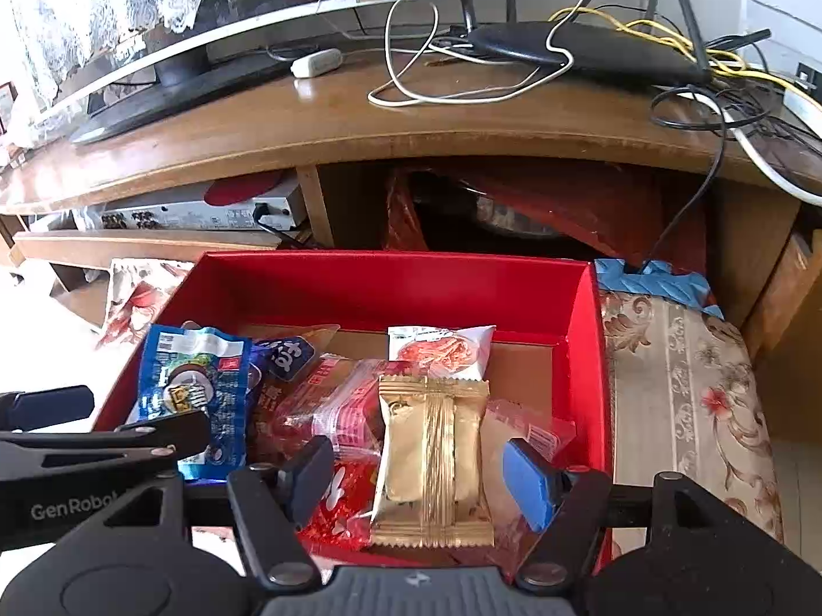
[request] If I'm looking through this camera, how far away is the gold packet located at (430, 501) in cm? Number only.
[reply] 17
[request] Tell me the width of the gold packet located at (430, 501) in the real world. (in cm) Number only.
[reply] 4
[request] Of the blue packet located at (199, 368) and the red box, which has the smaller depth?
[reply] blue packet
